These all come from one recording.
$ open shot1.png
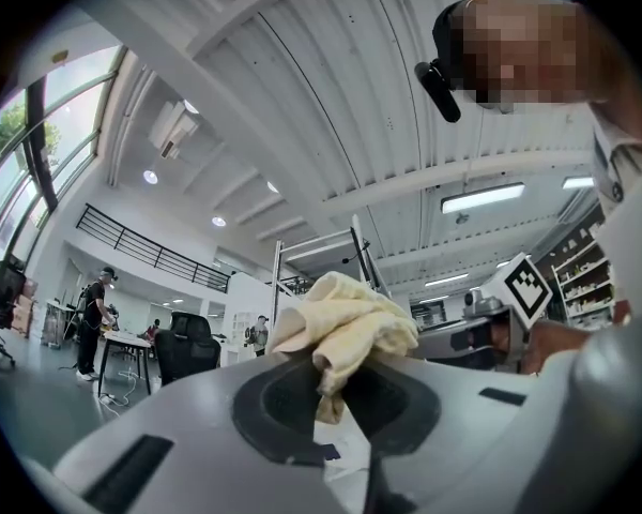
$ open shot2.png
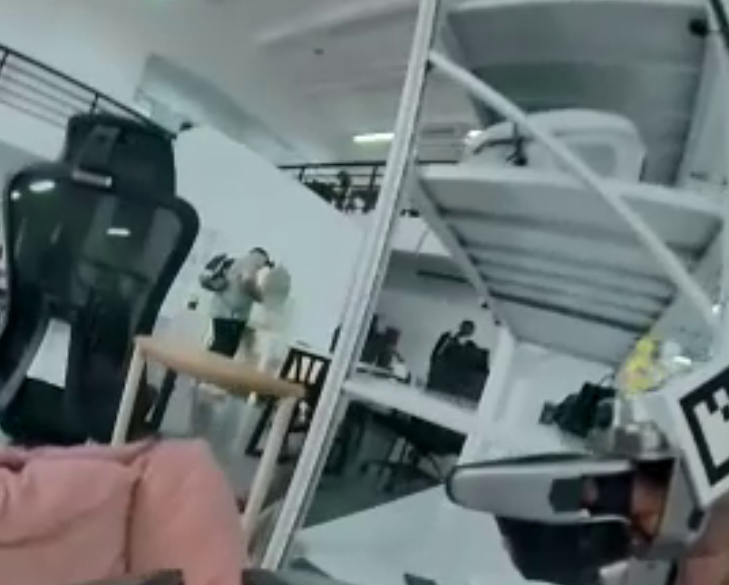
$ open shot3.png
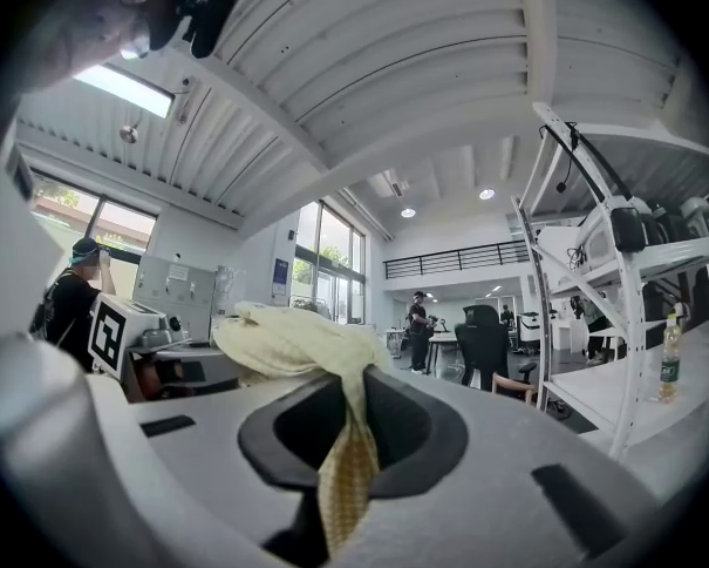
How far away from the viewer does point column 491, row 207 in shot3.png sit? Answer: Seen from the camera, point column 491, row 207 in shot3.png lies at a depth of 550 centimeters.
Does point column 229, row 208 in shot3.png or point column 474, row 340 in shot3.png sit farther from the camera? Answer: Of point column 229, row 208 in shot3.png and point column 474, row 340 in shot3.png, the one farther from the camera is point column 229, row 208 in shot3.png.
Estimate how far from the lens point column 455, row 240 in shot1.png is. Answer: The estimated depth of point column 455, row 240 in shot1.png from the camera is 272 centimeters.
